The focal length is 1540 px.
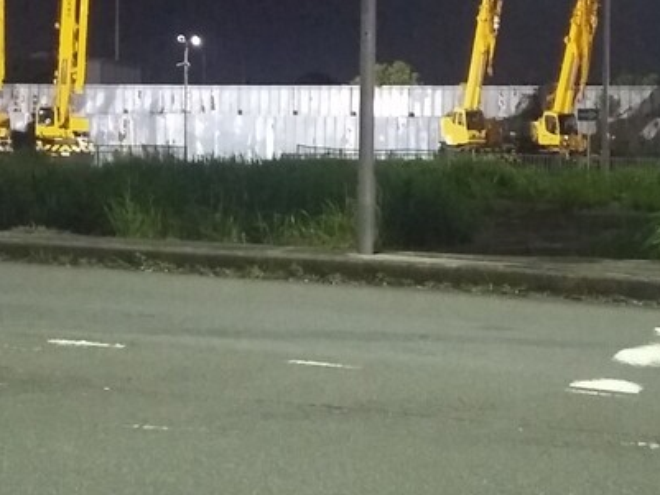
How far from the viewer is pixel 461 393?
33.9 feet

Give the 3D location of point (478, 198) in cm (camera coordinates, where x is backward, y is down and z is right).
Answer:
(-2604, -84, 251)

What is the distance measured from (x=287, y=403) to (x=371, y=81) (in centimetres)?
851

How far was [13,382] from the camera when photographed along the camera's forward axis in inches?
417

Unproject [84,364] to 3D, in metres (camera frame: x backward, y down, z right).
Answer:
(-11.43, 0.86, -1.81)

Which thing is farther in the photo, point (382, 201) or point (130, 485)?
point (382, 201)

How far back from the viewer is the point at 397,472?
7.96 metres

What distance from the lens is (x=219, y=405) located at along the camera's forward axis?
9.80m

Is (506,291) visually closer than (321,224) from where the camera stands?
Yes

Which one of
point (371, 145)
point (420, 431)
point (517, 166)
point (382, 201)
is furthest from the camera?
point (517, 166)

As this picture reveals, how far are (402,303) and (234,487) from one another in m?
8.15

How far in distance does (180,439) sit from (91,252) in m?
10.6

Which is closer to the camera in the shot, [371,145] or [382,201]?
[371,145]

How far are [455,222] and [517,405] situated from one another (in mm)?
10969

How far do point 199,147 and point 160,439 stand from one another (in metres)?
46.3

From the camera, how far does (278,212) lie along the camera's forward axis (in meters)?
21.9

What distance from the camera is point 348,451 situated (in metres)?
8.48

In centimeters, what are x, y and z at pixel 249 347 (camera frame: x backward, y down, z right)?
(-1241, 80, -65)

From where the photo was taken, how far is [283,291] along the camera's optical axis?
1654 cm

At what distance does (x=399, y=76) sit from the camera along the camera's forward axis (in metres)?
72.6

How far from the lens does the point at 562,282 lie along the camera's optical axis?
1643 cm

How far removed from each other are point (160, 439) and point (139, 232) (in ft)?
41.6

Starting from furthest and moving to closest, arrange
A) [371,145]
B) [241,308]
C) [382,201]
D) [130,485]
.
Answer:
[382,201] > [371,145] > [241,308] > [130,485]
